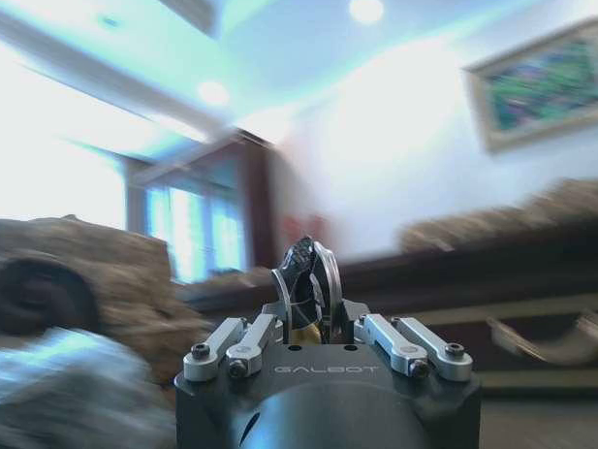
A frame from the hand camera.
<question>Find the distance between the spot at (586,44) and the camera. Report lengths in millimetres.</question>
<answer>Approx. 2193 millimetres</answer>
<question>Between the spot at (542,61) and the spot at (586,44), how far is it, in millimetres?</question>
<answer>Approx. 220 millimetres</answer>
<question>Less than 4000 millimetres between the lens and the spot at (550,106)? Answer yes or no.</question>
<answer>Yes</answer>
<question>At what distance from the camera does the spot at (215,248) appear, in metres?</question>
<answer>Approx. 3.177 metres</answer>
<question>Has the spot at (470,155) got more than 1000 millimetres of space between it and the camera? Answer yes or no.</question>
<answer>Yes</answer>
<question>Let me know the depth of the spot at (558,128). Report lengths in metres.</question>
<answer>Approx. 2.211 metres</answer>
